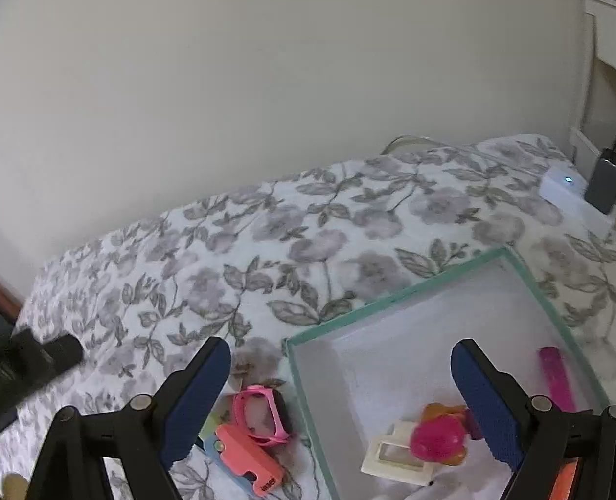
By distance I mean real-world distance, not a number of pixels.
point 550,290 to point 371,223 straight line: 22.2 cm
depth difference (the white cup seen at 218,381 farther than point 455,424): white cup not found
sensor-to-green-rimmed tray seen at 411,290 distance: 25.8 cm
